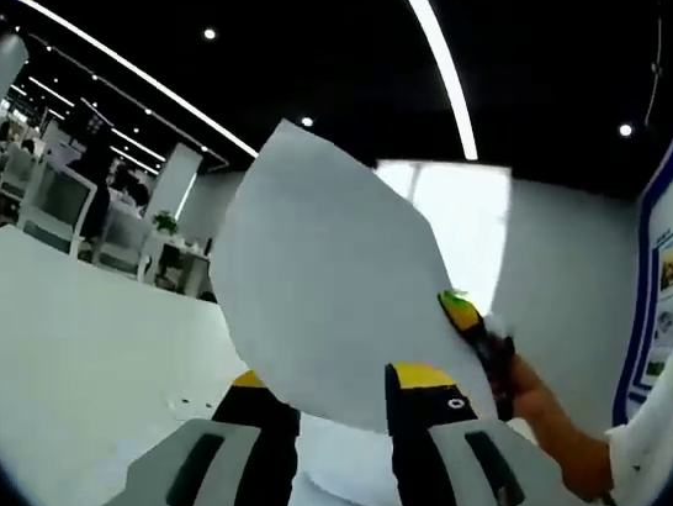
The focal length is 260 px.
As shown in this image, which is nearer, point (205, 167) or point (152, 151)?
point (152, 151)

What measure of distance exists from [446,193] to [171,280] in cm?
371.7

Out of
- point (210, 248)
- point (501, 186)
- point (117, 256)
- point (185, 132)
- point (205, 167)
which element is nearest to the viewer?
point (117, 256)

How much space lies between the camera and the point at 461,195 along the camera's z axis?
2565 millimetres

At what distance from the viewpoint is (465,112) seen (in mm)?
1679

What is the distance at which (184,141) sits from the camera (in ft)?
15.267

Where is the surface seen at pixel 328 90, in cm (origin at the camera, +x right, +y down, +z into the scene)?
(-10.1, -198.6, 274.4)

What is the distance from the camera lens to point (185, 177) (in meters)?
4.862

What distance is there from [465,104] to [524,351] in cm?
216.0

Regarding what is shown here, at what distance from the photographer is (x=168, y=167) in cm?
443.0

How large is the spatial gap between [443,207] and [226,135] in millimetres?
3339

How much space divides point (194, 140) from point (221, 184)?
1295 millimetres

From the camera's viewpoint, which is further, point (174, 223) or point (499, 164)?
point (174, 223)

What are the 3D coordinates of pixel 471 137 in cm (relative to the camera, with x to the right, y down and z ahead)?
(121.3, -102.2, 193.4)

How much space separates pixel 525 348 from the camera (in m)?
1.759

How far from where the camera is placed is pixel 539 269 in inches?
74.68

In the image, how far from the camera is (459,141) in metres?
2.736

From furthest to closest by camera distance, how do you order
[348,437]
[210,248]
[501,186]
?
[210,248]
[501,186]
[348,437]

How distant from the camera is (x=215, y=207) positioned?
205.88 inches

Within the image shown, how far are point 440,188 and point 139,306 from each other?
9.575 ft

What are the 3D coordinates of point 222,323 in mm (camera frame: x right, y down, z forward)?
(-334, 210, 691)

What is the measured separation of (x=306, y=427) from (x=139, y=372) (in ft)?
0.853
